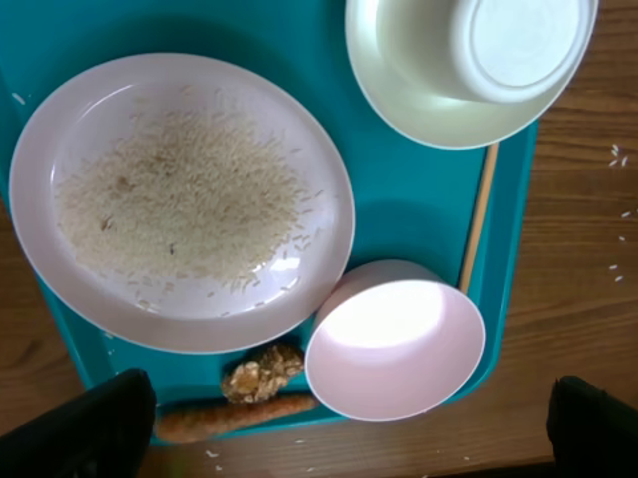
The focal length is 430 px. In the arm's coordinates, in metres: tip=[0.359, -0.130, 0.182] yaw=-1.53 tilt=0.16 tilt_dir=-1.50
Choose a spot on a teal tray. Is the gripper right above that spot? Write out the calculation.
Teal tray: at (16, 45)
Where the gripper would land: (303, 164)
Error right in the image: about -0.138 m
Error up in the image: about 0.065 m
Image right, in the arm's axes = (cos(yaw), sin(yaw)) = (cos(-1.53), sin(-1.53)) = (0.041, -0.999)
Image up, in the arm's axes = (-sin(yaw), cos(yaw)) = (0.999, 0.041)
Move = error right * image right + error up * image up = -0.138 * (0.041, -0.999) + 0.065 * (0.999, 0.041) = (0.059, 0.141) m
Goal = tip + move = (0.359, -0.130) + (0.059, 0.141) = (0.418, 0.011) m
Distance to move = sqrt(0.059^2 + 0.141^2) = 0.153 m
Lined up (within 0.02 m)? 0.153 >= 0.02, so no
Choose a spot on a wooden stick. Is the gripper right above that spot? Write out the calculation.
Wooden stick: at (483, 193)
Where the gripper would land: (303, 164)
Error right in the image: about 0.117 m
Error up in the image: about -0.024 m
Image right, in the arm's axes = (cos(yaw), sin(yaw)) = (cos(-1.53), sin(-1.53)) = (0.041, -0.999)
Image up, in the arm's axes = (-sin(yaw), cos(yaw)) = (0.999, 0.041)
Move = error right * image right + error up * image up = 0.117 * (0.041, -0.999) + (-0.024) * (0.999, 0.041) = (-0.019, -0.118) m
Goal = tip + move = (0.359, -0.130) + (-0.019, -0.118) = (0.340, -0.248) m
Distance to move = sqrt((-0.019)^2 + (-0.118)^2) = 0.120 m
Lined up (within 0.02 m)? 0.120 >= 0.02, so no
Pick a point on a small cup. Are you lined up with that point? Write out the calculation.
Small cup: at (398, 339)
Where the gripper would land: (303, 164)
Error right in the image: about 0.067 m
Error up in the image: about -0.142 m
Image right, in the arm's axes = (cos(yaw), sin(yaw)) = (cos(-1.53), sin(-1.53)) = (0.041, -0.999)
Image up, in the arm's axes = (-sin(yaw), cos(yaw)) = (0.999, 0.041)
Move = error right * image right + error up * image up = 0.067 * (0.041, -0.999) + (-0.142) * (0.999, 0.041) = (-0.139, -0.073) m
Goal = tip + move = (0.359, -0.130) + (-0.139, -0.073) = (0.220, -0.203) m
Distance to move = sqrt((-0.139)^2 + (-0.073)^2) = 0.157 m
Lined up (within 0.02 m)? 0.157 >= 0.02, so no
